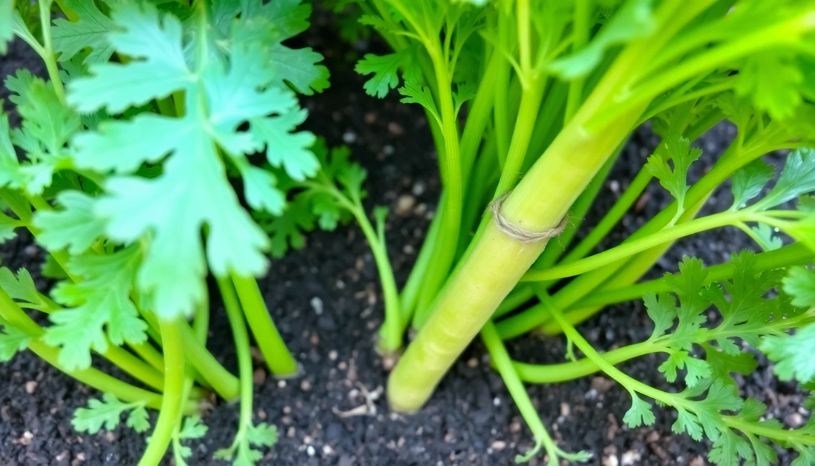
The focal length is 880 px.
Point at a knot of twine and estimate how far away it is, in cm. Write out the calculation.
Position in the image: (518, 229)
Endpoints: (487, 207), (553, 236)
Span in the image = sqrt((553 - 487)^2 + (236 - 207)^2) = 72 px
Actual span: about 2.8 cm
Depth = focal length * actual span / span in the image = 880 * 2.8 / 72 = 34.2 cm
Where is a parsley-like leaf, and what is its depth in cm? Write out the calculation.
Position in the image: (95, 307)
Endpoints: (64, 367), (134, 245)
Span in the image = sqrt((134 - 64)^2 + (367 - 245)^2) = 141 px
Actual span: about 5.0 cm
Depth = focal length * actual span / span in the image = 880 * 5.0 / 141 = 31.2 cm
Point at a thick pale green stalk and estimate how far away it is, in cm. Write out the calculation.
Position in the image: (500, 257)
Endpoints: (393, 406), (637, 110)
Span in the image = sqrt((637 - 393)^2 + (406 - 110)^2) = 384 px
Actual span: about 15.4 cm
Depth = focal length * actual span / span in the image = 880 * 15.4 / 384 = 35.3 cm
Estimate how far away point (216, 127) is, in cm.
28.7
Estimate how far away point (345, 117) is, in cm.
54.4
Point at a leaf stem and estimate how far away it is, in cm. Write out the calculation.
Position in the image: (264, 328)
Endpoints: (238, 275), (288, 375)
Span in the image = sqrt((288 - 238)^2 + (375 - 275)^2) = 112 px
Actual span: about 5.3 cm
Depth = focal length * actual span / span in the image = 880 * 5.3 / 112 = 41.6 cm
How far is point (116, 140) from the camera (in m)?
0.275
